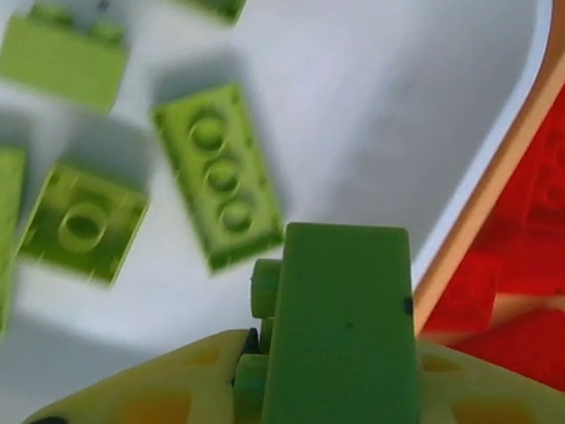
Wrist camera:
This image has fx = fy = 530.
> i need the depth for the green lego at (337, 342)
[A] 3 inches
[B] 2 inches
[A]
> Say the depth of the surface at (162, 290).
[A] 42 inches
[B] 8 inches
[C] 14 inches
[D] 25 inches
[B]
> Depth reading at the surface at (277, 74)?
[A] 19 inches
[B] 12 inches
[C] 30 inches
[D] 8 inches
[D]
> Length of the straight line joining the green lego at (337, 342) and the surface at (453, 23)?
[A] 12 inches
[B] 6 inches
[B]
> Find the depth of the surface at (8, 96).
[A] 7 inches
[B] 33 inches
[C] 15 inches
[A]
